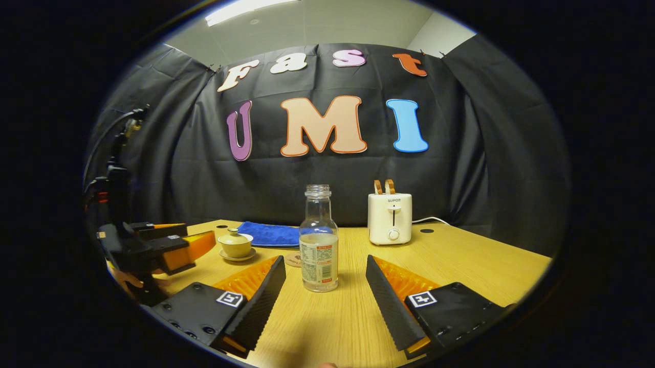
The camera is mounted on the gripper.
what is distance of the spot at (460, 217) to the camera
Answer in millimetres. About 585 millimetres
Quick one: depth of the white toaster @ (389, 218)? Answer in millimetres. About 427 millimetres
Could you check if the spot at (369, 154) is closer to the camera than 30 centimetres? No
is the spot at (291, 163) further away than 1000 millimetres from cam No
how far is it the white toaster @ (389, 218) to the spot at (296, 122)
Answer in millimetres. About 570 millimetres
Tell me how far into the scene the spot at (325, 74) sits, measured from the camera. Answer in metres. About 0.666 metres
